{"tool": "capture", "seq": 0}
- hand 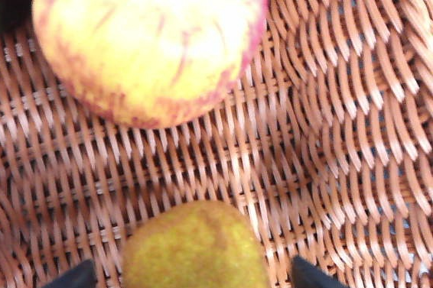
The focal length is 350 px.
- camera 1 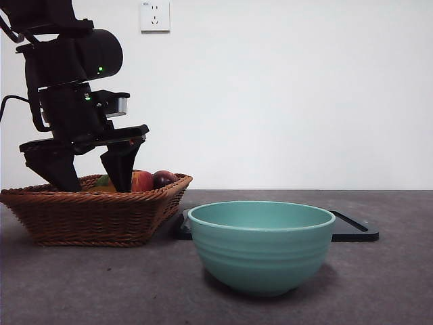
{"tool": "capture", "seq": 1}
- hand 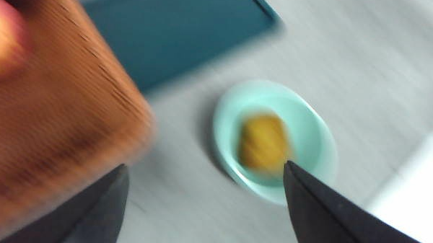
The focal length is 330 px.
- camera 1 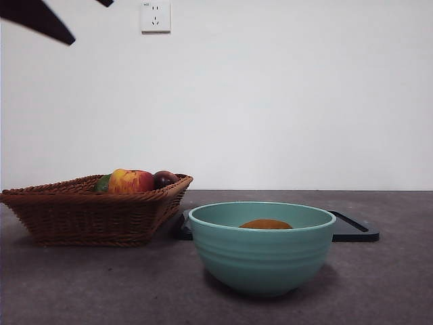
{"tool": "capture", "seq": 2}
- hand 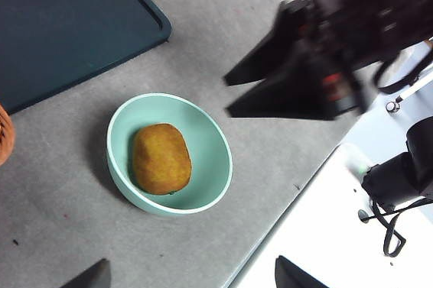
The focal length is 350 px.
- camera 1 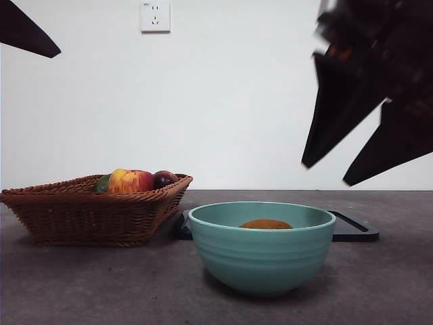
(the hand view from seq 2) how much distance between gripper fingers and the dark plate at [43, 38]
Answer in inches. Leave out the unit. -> 13.1
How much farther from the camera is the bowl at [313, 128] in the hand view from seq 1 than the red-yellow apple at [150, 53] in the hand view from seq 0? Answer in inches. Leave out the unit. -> 10.5
